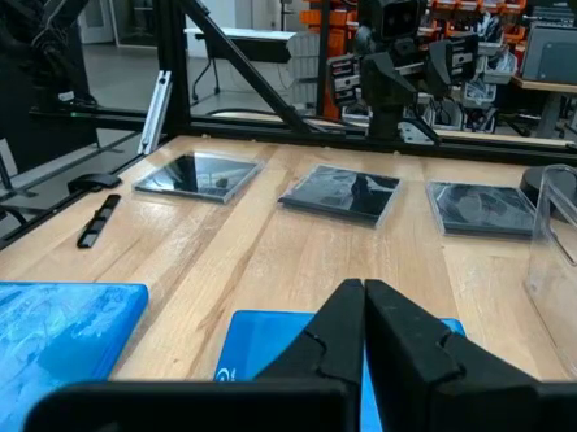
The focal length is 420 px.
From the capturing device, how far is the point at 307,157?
2.170 feet

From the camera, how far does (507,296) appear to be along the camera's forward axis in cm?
35.7

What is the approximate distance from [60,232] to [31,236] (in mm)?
26

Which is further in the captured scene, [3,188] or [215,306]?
[3,188]

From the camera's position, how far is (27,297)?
0.317 metres

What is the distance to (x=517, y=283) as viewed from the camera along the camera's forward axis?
1.229 feet

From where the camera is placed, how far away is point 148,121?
2.237 feet

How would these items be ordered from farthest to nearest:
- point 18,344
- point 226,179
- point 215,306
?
point 226,179, point 215,306, point 18,344

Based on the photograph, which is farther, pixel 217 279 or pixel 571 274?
pixel 217 279

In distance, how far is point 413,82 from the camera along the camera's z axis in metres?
0.511

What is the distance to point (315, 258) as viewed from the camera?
0.408 metres

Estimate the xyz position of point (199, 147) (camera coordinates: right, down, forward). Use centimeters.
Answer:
(-14.2, -11.1, 70.0)

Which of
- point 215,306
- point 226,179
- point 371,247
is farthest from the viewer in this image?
point 226,179

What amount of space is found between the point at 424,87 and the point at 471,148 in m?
0.240

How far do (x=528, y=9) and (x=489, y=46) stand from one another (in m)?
0.255

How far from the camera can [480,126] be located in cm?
216.0

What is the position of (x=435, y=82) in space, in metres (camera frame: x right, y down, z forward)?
(0.160, -0.145, 0.447)

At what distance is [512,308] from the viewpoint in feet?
1.123

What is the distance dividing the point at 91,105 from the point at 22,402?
684mm

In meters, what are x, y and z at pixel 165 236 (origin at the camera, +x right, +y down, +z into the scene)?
(-0.125, 0.021, 0.443)

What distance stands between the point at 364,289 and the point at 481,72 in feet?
7.157

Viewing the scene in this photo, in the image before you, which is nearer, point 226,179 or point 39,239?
point 39,239

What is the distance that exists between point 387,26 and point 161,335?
1.331 feet
